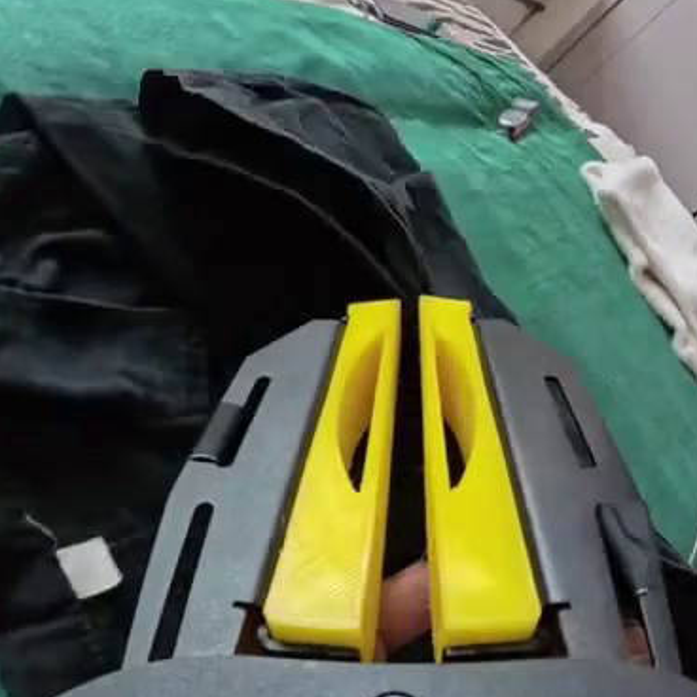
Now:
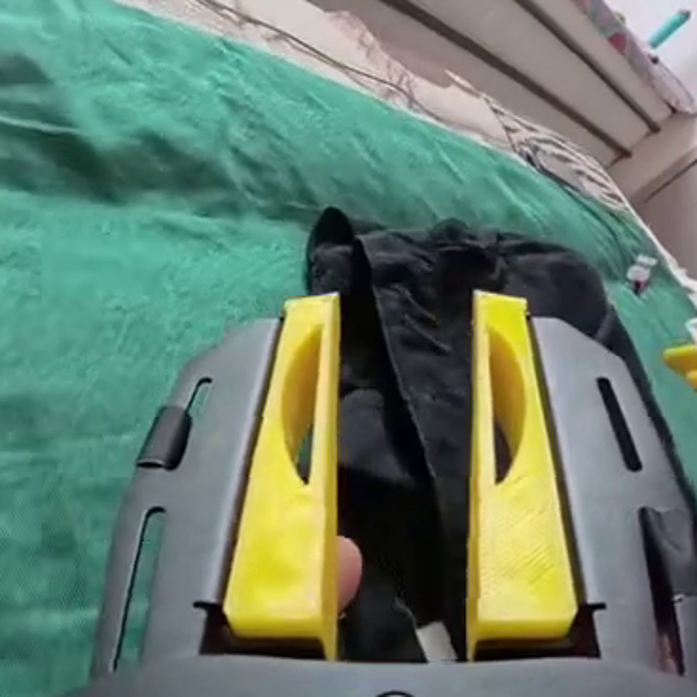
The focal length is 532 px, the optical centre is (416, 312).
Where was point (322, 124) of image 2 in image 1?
[31, 10]
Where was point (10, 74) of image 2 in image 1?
out of view
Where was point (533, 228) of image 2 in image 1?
[345, 77]
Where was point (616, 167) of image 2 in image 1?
[526, 22]
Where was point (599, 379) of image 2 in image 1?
moved
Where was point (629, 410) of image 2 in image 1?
moved
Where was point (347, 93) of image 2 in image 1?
out of view
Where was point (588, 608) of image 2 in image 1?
on the gripper
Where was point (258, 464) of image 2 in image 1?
moved
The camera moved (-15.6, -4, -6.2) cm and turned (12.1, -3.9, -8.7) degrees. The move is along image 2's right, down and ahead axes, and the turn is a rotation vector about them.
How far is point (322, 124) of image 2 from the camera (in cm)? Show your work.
Same point in image 1: (31, 10)
Lens distortion: too large to triangulate
Estimated depth ≈ 42.3 cm
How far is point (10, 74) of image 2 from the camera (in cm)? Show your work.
Same point in image 1: out of view, so can't triangulate
Estimated depth ≈ 23.4 cm
